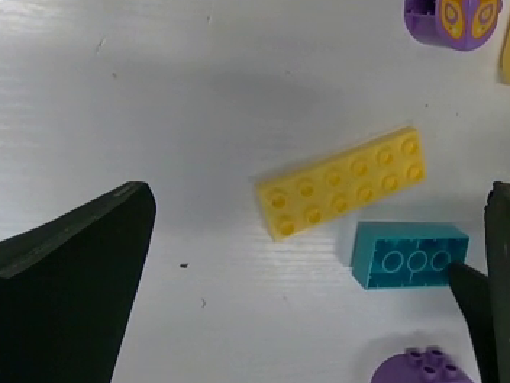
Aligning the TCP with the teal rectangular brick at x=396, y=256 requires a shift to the right.
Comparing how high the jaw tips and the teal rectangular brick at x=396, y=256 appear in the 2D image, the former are higher.
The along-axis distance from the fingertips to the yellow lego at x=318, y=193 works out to 0.09 meters.
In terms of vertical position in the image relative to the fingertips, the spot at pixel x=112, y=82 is further up.
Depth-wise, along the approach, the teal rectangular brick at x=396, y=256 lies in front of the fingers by 0.07 meters.
